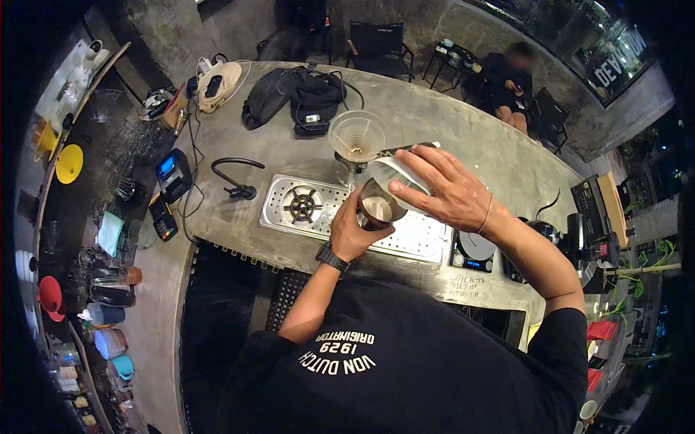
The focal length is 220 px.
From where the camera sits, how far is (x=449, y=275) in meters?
0.588

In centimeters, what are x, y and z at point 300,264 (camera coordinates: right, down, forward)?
(-14.5, 10.9, 57.6)

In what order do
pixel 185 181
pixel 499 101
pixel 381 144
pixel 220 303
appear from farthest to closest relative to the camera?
pixel 499 101, pixel 220 303, pixel 185 181, pixel 381 144

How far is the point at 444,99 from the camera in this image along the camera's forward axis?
726 mm

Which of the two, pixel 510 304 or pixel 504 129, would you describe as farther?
pixel 504 129

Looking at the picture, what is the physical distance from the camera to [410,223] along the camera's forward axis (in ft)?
1.978

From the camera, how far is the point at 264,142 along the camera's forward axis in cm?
64.5

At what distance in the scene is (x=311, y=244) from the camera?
0.589m

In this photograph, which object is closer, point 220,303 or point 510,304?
point 510,304

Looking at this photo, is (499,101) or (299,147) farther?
(499,101)

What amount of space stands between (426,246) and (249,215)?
0.513 metres

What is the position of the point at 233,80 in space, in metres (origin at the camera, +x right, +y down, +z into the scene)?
(-0.509, -0.599, 0.683)

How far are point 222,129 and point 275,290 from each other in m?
1.008

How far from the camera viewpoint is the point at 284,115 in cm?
66.0

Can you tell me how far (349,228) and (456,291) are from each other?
0.394 metres

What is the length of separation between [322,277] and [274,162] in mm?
407

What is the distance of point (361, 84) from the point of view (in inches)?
27.81

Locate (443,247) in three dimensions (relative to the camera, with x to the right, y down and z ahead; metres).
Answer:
(0.252, 0.069, 0.600)

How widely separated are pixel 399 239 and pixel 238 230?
0.458 metres

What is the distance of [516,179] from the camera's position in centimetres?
67.7

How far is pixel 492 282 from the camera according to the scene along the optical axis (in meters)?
0.588

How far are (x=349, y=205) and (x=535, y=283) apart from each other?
36.6 centimetres

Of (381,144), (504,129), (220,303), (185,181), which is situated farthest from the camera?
(220,303)
